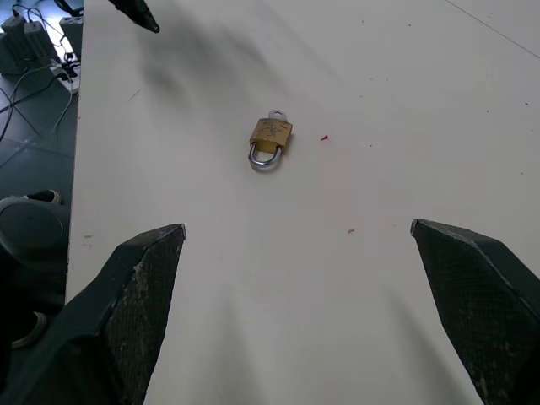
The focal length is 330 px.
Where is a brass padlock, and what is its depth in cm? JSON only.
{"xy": [272, 131], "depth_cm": 21.6}
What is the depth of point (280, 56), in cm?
28.6
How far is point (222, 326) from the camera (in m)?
0.15
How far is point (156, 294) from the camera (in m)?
0.08
